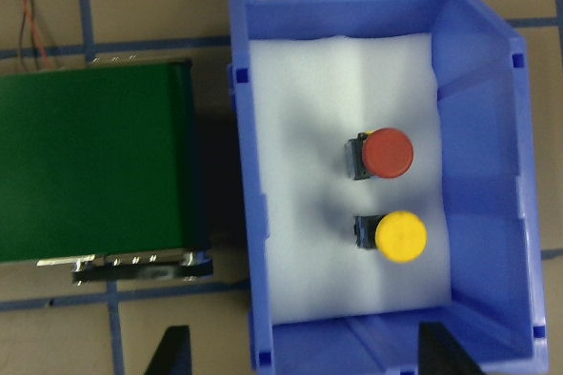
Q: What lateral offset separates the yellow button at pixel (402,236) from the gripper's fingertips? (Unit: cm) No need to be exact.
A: Close to 9 cm to the right.
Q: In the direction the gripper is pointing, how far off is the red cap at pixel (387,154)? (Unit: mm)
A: The red cap at pixel (387,154) is 170 mm ahead.
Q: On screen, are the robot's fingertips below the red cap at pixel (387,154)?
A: Yes.
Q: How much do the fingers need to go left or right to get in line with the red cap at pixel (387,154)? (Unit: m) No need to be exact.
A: Just about 0.07 m to the right.
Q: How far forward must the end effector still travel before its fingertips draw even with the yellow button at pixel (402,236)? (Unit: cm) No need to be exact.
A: Around 17 cm forward.
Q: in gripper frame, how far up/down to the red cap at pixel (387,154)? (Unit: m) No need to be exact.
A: The up/down offset of the red cap at pixel (387,154) from the tool axis, in gripper coordinates, is 0.06 m up.
